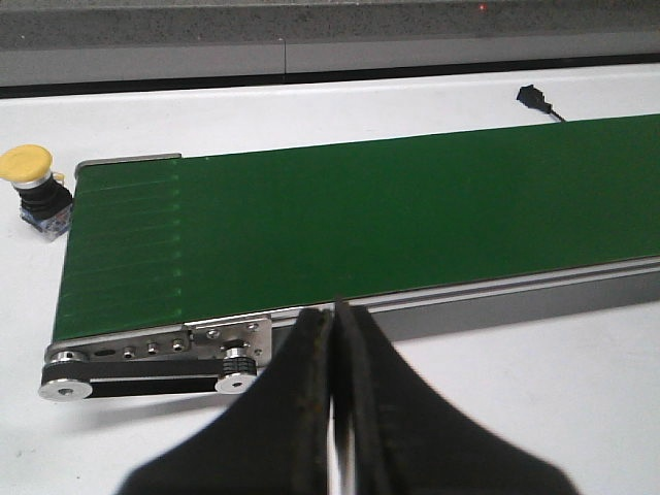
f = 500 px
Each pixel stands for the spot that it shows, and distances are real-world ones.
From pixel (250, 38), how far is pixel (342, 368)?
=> 19 inches.
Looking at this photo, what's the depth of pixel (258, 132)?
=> 21 inches.
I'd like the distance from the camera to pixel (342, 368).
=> 4 inches.
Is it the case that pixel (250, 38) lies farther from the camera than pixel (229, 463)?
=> Yes.
